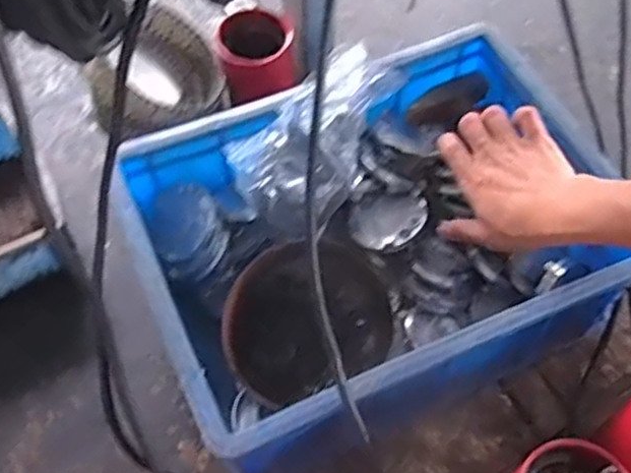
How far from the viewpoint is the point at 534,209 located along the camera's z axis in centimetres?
55.7

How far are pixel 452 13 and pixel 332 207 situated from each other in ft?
1.338

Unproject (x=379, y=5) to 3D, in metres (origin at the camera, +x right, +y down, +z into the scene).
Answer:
(0.082, -0.295, 0.932)

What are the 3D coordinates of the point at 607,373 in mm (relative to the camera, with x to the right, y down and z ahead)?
(279, 131, 685)

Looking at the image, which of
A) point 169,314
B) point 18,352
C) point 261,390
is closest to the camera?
point 169,314

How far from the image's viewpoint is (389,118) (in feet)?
2.350

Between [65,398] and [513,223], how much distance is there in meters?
0.440

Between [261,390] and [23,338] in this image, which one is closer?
[261,390]

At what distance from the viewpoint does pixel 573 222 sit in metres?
0.526

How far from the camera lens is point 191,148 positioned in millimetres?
665

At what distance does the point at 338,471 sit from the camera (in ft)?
2.083

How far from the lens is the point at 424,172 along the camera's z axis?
28.40 inches

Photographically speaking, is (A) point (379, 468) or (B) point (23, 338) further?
(B) point (23, 338)

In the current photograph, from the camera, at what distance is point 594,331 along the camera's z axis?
2.281 ft

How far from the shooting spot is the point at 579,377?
2.225 ft

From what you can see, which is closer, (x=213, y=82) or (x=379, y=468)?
(x=379, y=468)

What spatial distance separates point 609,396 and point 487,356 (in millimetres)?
149

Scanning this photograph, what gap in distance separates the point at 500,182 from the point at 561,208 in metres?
0.074

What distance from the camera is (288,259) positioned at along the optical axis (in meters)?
0.648

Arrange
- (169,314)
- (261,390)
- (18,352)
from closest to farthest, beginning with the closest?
(169,314) → (261,390) → (18,352)

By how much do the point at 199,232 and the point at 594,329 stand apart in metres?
0.389

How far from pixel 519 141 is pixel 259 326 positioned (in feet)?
0.930

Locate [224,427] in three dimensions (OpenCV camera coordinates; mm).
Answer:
(-65, 135, 512)
